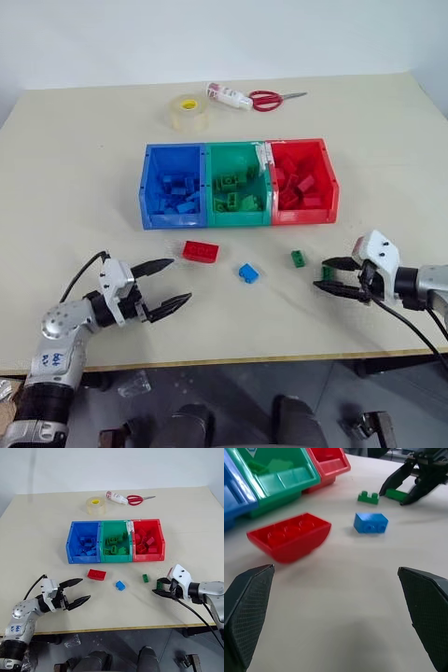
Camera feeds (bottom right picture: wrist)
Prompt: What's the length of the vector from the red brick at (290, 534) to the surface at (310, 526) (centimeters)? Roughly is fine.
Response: 2

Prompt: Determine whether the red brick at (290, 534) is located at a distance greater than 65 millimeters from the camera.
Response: yes

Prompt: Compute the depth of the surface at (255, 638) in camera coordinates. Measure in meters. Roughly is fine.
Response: 0.07

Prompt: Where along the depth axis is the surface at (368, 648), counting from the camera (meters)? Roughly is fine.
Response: 0.10

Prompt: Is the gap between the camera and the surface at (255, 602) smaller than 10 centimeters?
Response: yes

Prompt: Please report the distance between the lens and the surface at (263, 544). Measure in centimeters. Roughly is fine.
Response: 13

